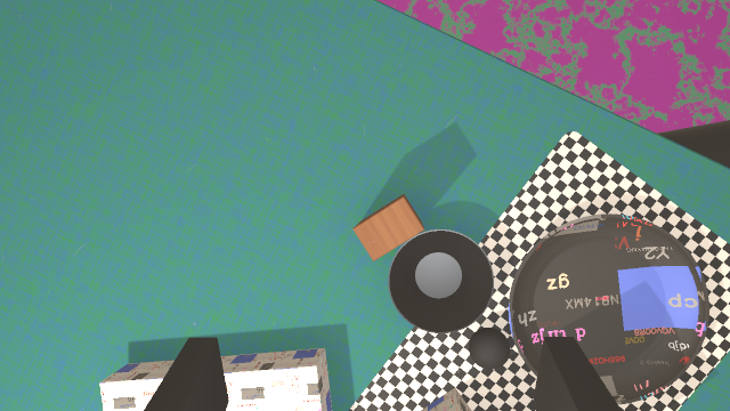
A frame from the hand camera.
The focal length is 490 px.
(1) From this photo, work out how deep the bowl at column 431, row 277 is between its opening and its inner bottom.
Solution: 31mm
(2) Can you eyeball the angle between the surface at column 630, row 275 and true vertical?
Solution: 90°
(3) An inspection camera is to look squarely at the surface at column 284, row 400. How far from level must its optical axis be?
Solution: 90°
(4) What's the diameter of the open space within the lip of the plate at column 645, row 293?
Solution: 178mm
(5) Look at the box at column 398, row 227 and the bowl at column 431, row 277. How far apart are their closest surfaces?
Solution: 5mm
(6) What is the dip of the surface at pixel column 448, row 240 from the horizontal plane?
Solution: 50°
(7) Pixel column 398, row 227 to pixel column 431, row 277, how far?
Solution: 103mm
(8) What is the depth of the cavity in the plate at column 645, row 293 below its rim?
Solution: 20mm
